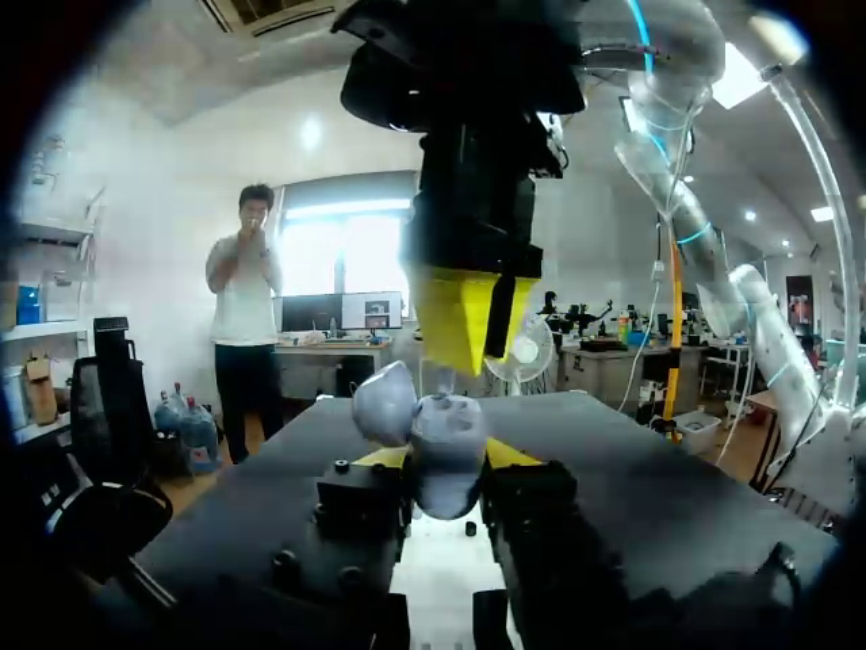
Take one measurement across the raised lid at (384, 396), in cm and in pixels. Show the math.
Real size: about 2.7 cm
Edge pixels: (384, 367), (384, 446)
Size in the image = 446 - 367 = 79 px
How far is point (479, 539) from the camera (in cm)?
20.5
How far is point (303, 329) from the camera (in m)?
2.524
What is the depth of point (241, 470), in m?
0.285
